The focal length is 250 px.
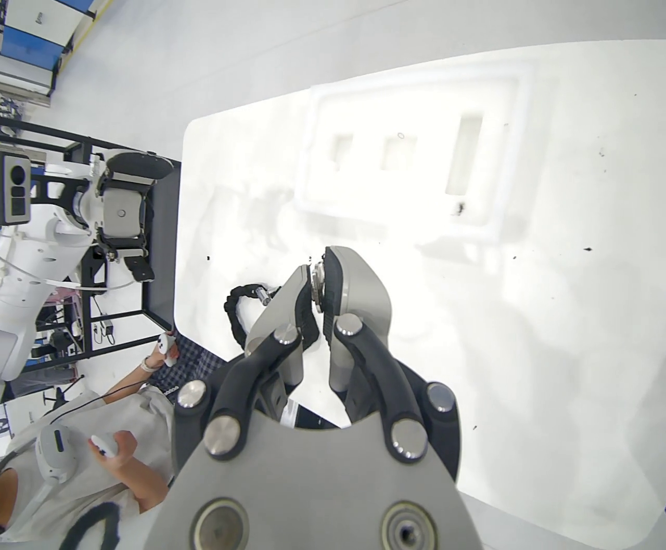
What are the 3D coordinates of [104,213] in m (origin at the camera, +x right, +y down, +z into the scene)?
(-0.249, -0.058, 0.267)

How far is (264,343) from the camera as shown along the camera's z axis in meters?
0.08

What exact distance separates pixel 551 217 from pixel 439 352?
220 mm

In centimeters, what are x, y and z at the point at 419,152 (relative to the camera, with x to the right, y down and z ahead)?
(12.2, -14.9, 32.4)

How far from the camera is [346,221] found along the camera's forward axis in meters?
0.42

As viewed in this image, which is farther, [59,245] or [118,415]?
[118,415]

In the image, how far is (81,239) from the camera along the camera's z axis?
14.14 inches

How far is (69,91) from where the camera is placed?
337.2 cm

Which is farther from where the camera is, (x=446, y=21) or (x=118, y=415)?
(x=446, y=21)

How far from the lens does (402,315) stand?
1.230 ft

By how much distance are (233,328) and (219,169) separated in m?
0.38

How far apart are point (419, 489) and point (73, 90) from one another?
216.86 inches

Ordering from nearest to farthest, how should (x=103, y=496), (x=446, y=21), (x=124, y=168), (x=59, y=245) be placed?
(x=124, y=168), (x=59, y=245), (x=103, y=496), (x=446, y=21)

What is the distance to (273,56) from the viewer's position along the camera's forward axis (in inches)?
50.20

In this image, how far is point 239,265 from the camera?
57.1 cm

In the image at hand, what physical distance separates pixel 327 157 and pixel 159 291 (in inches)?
47.88

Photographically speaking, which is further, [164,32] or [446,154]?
[164,32]

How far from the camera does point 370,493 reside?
0.05m

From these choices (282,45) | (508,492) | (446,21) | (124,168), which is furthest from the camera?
(282,45)

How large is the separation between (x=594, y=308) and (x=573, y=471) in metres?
0.20

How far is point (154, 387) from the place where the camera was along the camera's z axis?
0.88m

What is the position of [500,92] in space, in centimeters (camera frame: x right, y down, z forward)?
(19.9, -19.7, 26.7)

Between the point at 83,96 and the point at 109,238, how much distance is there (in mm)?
4558
